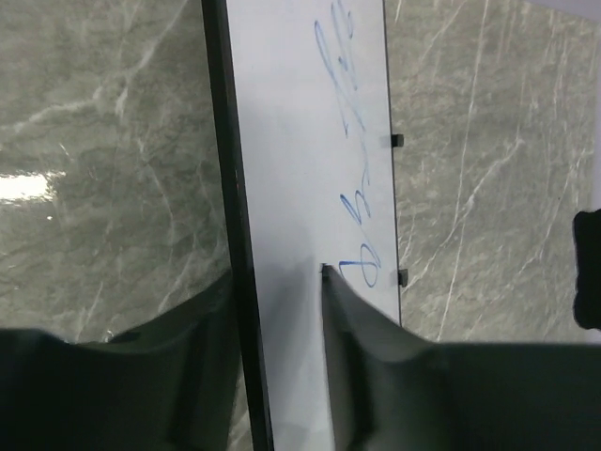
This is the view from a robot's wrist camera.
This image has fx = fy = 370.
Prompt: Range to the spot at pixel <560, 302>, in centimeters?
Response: 65.2 centimeters

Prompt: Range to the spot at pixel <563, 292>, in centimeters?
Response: 65.6 centimeters

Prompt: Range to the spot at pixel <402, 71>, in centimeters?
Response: 40.6 centimeters

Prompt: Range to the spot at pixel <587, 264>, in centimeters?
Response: 21.7 centimeters

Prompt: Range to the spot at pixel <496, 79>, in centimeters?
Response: 49.5 centimeters

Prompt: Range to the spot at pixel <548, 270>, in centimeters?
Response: 61.9 centimeters

